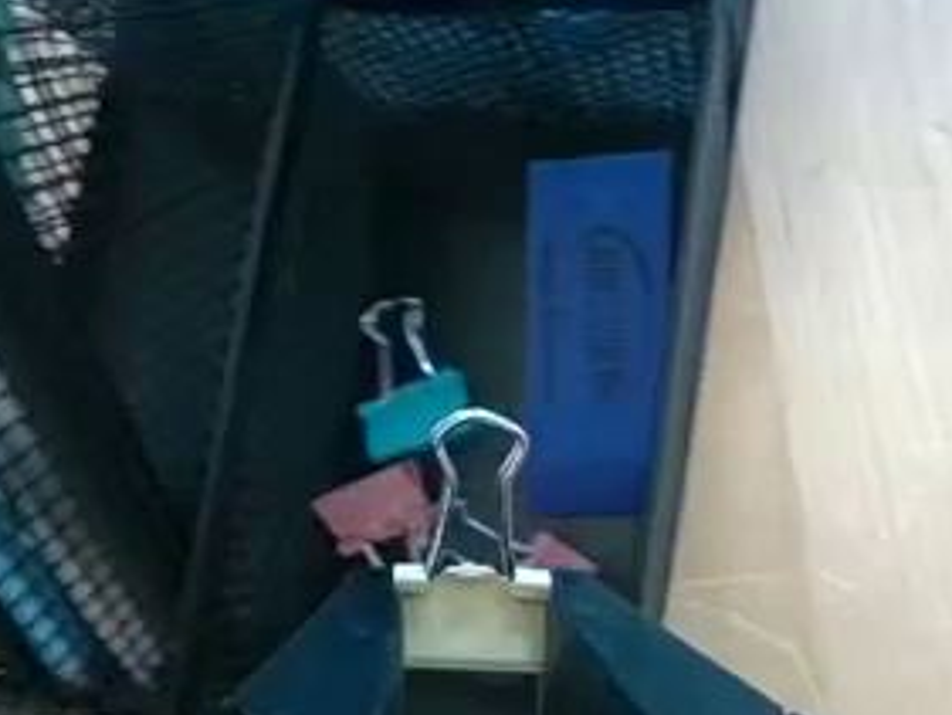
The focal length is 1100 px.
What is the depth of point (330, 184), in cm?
16.6
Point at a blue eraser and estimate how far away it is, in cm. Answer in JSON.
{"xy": [601, 327], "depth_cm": 15.9}
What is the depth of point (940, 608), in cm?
14.0
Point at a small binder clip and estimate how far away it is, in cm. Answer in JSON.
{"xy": [472, 608], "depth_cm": 10.3}
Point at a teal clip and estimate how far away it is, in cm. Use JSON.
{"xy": [415, 408], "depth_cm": 16.7}
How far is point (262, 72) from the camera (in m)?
0.167
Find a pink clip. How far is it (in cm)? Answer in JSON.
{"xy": [364, 509], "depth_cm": 16.6}
